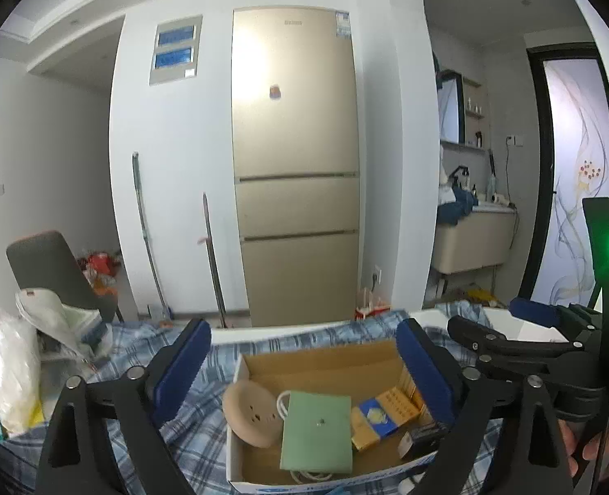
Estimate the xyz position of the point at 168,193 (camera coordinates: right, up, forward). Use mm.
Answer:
(-841, 336, 1374)

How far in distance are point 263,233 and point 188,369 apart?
3.164ft

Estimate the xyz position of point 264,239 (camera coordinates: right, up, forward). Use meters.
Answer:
(-0.166, 0.035, 1.047)

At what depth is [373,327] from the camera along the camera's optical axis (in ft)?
1.381

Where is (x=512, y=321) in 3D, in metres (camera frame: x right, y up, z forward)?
(0.435, -0.153, 0.374)

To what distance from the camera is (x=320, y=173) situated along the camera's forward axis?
999mm

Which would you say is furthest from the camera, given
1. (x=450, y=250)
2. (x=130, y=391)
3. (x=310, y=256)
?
(x=450, y=250)

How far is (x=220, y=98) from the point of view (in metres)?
1.249

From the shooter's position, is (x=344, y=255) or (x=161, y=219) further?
(x=161, y=219)

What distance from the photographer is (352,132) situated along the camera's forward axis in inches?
37.88

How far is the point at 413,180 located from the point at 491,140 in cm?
126.7

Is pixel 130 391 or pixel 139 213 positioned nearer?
pixel 130 391

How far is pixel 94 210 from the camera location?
7.685 ft

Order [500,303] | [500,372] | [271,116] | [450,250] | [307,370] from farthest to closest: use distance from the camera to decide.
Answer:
[500,303]
[450,250]
[271,116]
[307,370]
[500,372]

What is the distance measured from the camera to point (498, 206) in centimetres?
133.1

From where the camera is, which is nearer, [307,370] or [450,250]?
[307,370]

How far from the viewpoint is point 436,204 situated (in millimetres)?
1207

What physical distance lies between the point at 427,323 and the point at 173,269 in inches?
61.70

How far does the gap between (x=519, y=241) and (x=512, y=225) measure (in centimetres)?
29.0

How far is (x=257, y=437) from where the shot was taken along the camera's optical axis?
0.614 feet

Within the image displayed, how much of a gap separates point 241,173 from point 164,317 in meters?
1.280

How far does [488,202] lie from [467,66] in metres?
1.180

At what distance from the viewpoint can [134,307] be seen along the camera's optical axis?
5.631 ft
